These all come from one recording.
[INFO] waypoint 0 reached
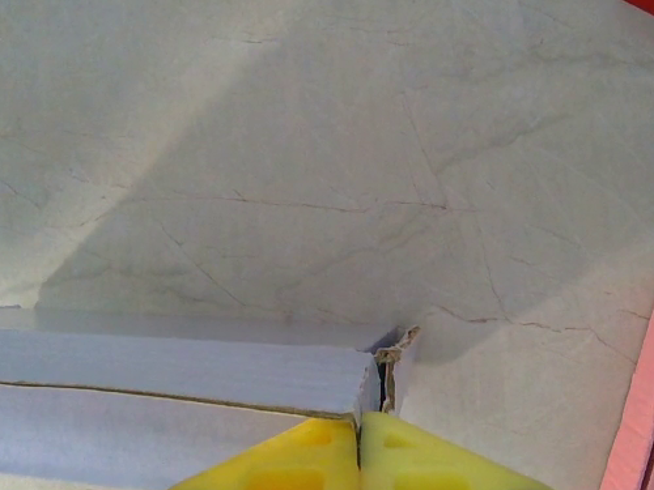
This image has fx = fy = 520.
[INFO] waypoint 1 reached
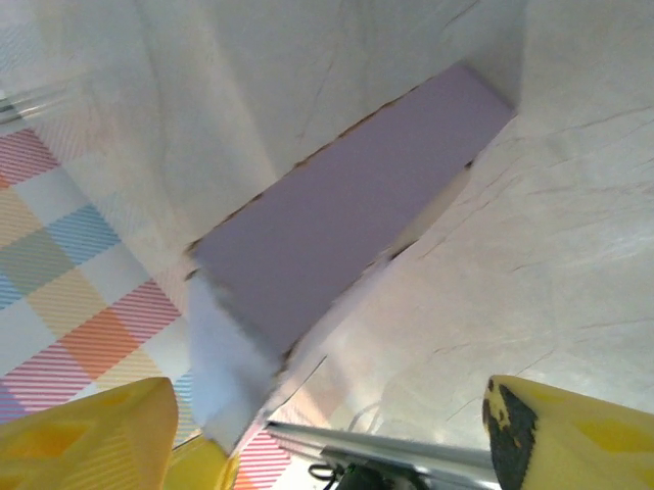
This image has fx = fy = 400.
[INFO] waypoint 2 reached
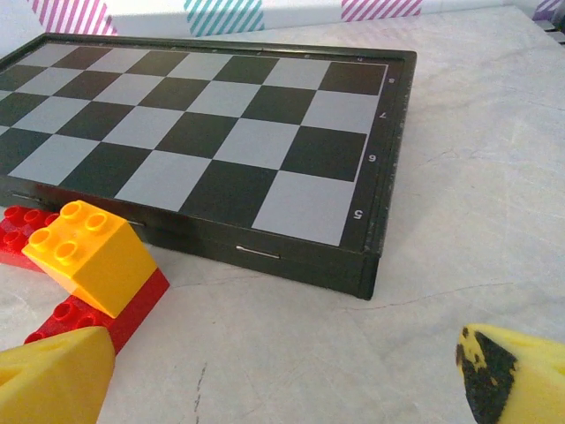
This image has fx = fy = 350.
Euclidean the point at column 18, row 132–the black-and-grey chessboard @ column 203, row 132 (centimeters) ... 13.4
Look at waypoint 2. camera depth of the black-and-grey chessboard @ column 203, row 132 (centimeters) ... 21.2
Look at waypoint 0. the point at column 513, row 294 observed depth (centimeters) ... 22.5
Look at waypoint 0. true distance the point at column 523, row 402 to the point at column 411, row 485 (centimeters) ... 17.2
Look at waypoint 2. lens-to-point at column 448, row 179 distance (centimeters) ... 22.1
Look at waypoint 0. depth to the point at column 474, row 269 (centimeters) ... 22.9
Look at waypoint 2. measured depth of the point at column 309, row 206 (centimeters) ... 16.6
